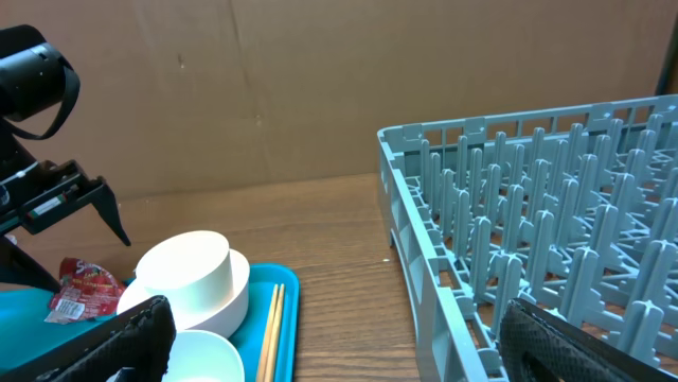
Would the gripper still be short of the red wrapper at (86, 300) after advancing 10 inches in the direction it points?
A) Yes
B) No
B
Give the horizontal offset in the image from the fingertips to the red wrapper at (86, 300).
A) 10 inches to the left
B) 10 inches to the right
A
